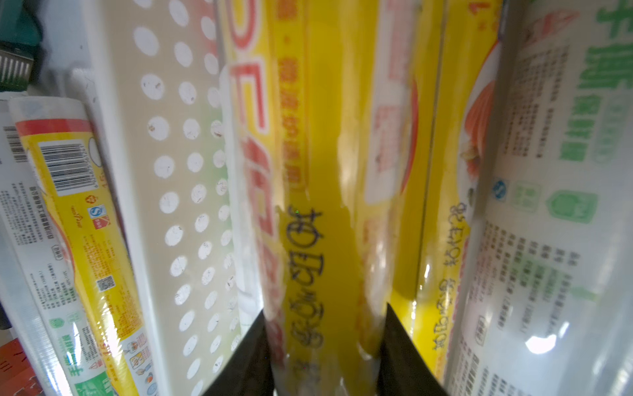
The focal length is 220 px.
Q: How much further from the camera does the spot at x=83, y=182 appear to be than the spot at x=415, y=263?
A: approx. 6.9 centimetres
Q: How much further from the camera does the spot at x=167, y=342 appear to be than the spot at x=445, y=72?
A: approx. 2.5 centimetres
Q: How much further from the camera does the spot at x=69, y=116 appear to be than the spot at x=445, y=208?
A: approx. 7.0 centimetres
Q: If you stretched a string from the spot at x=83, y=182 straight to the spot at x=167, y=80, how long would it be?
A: approx. 14.9 centimetres
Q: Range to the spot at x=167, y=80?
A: approx. 8.6 centimetres
